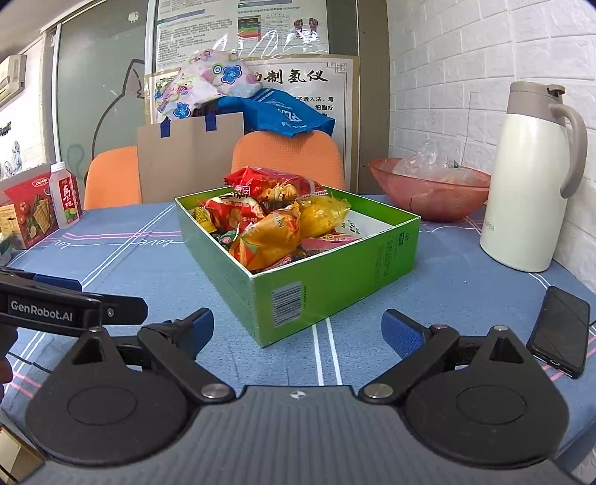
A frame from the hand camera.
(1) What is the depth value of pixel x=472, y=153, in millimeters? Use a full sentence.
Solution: The camera sees pixel x=472, y=153 at a depth of 519 millimeters.
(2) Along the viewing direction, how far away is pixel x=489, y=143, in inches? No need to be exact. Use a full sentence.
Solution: The distance between the lens and pixel x=489, y=143 is 18 inches.
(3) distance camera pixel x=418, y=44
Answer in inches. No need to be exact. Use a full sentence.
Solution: The range from the camera to pixel x=418, y=44 is 26 inches.
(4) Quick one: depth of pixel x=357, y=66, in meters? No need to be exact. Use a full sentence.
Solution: From where the picture was taken, pixel x=357, y=66 is about 0.96 meters away.
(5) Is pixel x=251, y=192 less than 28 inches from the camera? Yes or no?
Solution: Yes
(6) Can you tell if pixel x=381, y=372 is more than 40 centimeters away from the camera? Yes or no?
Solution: No
